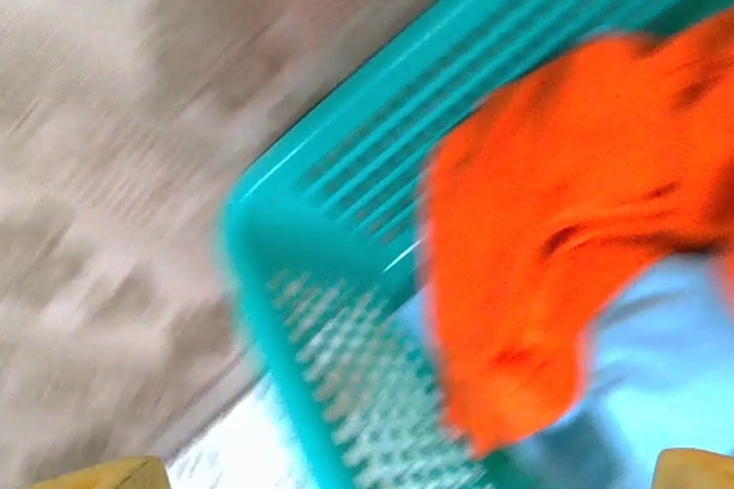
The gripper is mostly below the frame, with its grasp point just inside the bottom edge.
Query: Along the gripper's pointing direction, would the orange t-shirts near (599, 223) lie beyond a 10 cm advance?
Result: yes
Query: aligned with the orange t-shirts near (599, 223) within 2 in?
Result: no
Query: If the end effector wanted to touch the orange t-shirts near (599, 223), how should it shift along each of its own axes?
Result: 8.3 cm right; 2.5 cm down; 16.6 cm forward
